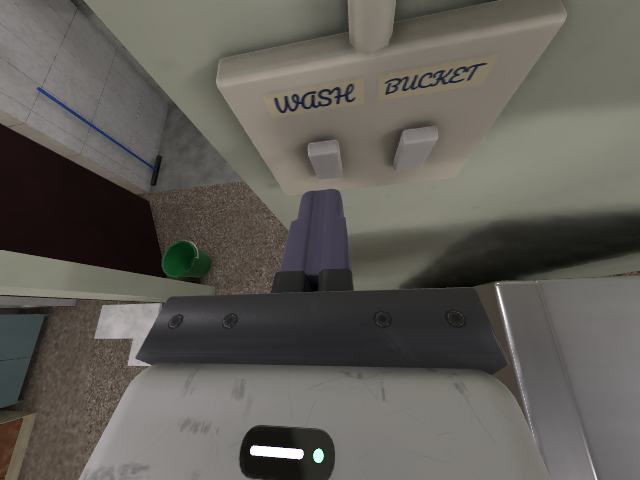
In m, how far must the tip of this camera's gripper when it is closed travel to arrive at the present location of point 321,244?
0.04

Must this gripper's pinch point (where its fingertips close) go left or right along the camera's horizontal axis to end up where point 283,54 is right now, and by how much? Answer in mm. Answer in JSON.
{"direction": "left", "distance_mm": 18}

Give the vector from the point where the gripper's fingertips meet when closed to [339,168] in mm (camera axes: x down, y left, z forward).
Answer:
(-31, -9, 10)

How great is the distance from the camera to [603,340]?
20.6cm

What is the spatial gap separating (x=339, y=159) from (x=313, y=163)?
0.049ft

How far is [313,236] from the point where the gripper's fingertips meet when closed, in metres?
0.04

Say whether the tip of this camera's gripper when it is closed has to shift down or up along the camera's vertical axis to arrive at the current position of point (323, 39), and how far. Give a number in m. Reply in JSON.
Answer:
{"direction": "up", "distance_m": 0.067}

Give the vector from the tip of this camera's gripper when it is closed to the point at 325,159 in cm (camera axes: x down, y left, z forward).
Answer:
(-3.2, 0.0, -0.2)

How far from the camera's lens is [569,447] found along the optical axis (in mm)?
190

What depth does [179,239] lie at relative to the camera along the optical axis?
204.4 centimetres

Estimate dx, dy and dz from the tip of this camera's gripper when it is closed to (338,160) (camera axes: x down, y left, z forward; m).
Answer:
(-0.032, -0.007, 0.000)

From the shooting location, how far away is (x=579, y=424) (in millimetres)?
193

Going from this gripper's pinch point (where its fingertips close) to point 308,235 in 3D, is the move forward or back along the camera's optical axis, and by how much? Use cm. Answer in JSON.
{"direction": "back", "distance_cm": 3.6}

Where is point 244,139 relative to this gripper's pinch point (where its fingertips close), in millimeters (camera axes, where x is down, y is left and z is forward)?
(-52, 52, 17)

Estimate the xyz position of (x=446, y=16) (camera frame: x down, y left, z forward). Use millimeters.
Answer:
(-82, -46, 84)

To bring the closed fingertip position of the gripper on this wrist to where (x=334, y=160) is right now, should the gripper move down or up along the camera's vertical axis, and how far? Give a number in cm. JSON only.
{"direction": "up", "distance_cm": 3.2}

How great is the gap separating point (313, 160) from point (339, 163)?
0.053 ft

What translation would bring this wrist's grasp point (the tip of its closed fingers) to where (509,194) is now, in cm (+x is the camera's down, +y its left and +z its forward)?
(-3.2, -18.4, 9.7)

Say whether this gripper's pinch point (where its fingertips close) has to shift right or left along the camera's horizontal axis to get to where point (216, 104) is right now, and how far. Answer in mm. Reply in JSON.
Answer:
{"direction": "left", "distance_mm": 59}

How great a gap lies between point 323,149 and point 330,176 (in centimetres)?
3.0
